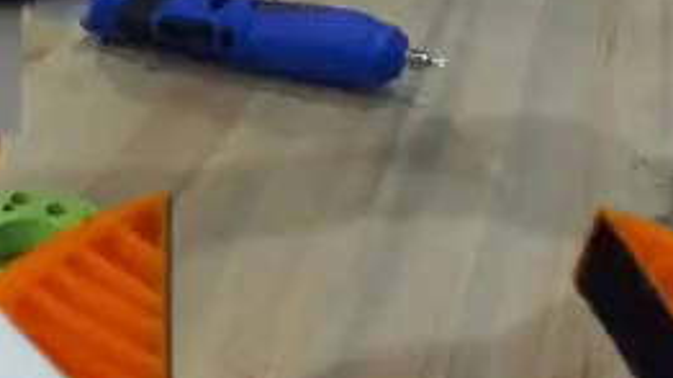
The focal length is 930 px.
Q: distance between the point at x=32, y=19 and the point at x=520, y=173 in mm? About 329 mm.
is the point at x=363, y=227 closer than 1000 mm to the camera Yes.
Depth estimate for the point at x=520, y=173, please. Measure in mm. About 532 mm.
distance from camera to the point at x=11, y=320 in mm? About 145 mm.
